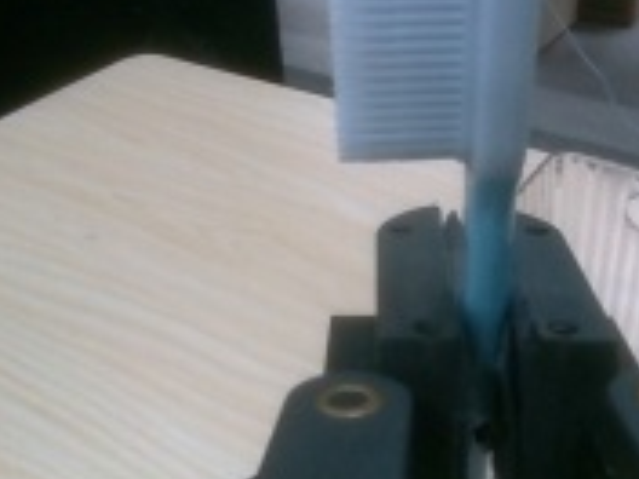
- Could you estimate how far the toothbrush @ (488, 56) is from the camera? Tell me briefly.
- From the lens, the toothbrush @ (488, 56) is about 7.2 cm away.
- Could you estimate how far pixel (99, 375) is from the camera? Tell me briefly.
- From the lens, pixel (99, 375) is about 37.6 cm away.
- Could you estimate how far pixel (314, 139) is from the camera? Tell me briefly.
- From the lens, pixel (314, 139) is about 52.9 cm away.
